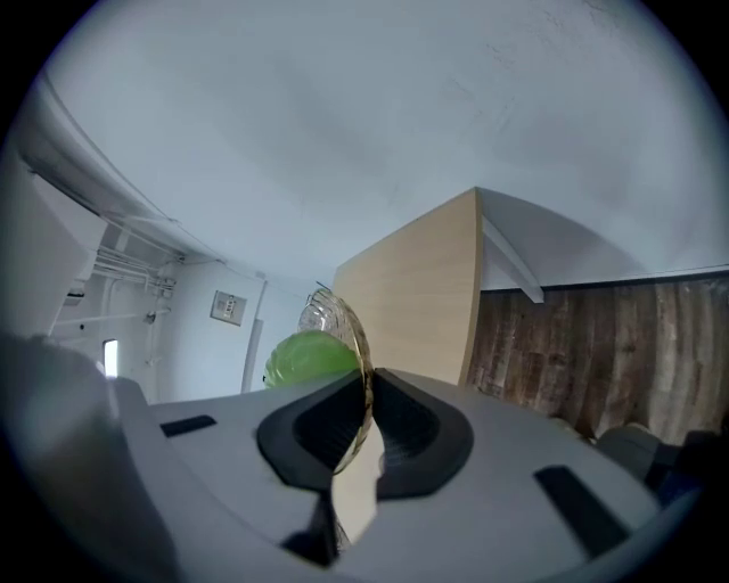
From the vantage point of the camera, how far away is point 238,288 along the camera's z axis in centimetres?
248.1

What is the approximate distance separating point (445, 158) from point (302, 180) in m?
0.35

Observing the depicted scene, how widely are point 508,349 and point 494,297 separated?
295 millimetres

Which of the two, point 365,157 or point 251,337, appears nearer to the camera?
point 365,157

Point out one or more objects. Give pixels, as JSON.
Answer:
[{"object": "ribbed glass bowl", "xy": [336, 314]}, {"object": "vegetable", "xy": [302, 355]}]

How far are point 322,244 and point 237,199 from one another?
427 millimetres

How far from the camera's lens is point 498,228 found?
380 mm

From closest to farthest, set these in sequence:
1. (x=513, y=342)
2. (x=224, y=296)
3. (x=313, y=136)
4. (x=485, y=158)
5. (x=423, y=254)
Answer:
(x=485, y=158) → (x=313, y=136) → (x=423, y=254) → (x=513, y=342) → (x=224, y=296)

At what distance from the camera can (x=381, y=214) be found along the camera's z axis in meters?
0.48

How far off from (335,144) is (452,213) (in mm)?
283

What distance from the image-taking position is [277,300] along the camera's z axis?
2783 mm

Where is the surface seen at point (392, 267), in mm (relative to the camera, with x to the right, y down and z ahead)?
(72, -70, 506)

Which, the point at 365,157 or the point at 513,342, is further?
the point at 513,342

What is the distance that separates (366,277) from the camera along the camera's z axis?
2.172 ft

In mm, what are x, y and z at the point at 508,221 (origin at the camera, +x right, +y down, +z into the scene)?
(349, -173, 343)

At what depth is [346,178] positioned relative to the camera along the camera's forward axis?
36.9cm

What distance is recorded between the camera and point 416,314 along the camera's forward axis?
362 mm

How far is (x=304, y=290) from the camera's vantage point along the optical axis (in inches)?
106.95
